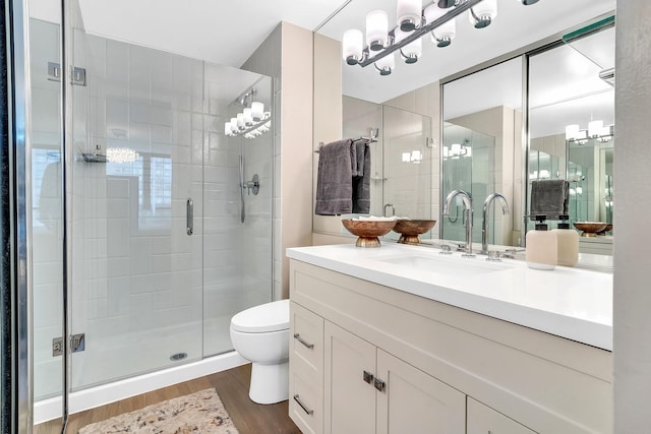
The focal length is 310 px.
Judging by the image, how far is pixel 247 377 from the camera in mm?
2004

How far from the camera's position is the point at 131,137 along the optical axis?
7.18 ft

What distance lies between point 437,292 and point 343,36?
6.05 ft

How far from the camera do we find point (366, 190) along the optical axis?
1850 millimetres

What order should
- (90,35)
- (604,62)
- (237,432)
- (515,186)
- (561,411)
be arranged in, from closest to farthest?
(561,411) → (604,62) → (515,186) → (237,432) → (90,35)

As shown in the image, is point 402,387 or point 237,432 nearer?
point 402,387

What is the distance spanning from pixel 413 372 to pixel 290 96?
188 cm

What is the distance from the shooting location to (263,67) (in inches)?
95.3

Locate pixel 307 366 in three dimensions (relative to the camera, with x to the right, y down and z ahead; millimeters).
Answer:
(-78, 657, 1382)

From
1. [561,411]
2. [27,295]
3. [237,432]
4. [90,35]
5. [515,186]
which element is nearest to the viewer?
[561,411]

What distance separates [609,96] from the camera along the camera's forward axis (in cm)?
97

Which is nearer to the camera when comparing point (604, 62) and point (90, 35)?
point (604, 62)

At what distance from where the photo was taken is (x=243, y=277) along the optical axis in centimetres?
249

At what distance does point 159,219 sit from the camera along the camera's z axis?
7.52ft

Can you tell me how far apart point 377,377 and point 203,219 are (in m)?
1.81

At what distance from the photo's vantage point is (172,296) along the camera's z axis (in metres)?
2.34

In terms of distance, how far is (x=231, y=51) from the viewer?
2.57 meters

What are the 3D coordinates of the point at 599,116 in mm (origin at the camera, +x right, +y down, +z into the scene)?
(878, -322, 1008)

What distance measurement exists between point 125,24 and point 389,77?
1858 mm

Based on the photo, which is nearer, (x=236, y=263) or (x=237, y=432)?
(x=237, y=432)

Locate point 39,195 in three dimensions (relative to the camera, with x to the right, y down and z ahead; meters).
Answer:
(-1.03, -0.08, 1.13)

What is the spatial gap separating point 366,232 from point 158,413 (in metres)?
1.44

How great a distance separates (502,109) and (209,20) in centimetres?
196
